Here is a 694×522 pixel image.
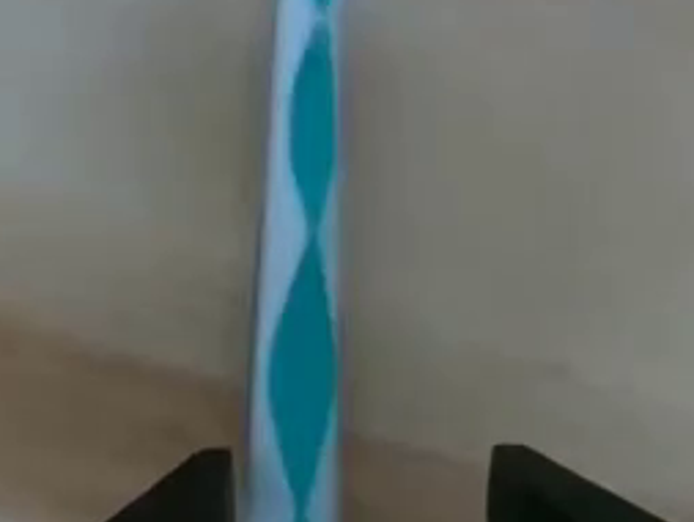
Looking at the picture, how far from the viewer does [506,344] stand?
13.4 cm

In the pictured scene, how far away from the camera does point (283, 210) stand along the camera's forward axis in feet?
0.409

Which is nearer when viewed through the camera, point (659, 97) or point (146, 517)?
point (146, 517)

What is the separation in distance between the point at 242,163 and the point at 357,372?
35 millimetres

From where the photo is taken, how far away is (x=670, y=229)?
0.438 ft

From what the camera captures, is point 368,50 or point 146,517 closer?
point 146,517

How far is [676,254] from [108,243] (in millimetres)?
83

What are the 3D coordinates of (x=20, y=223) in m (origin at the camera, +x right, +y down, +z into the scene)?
(-0.047, -0.005, 0.125)

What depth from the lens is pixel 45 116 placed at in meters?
0.123

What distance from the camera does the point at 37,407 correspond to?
12.9 cm

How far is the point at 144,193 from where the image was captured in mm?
126

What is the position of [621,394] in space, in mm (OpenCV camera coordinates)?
(41, 20, 137)

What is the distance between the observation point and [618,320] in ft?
0.442

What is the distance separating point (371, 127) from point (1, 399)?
0.221 feet

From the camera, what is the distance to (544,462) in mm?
99

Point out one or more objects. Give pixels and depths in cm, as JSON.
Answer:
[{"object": "teal-and-white-handled knife", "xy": [303, 383], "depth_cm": 12.9}]

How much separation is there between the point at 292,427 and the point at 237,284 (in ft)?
0.073
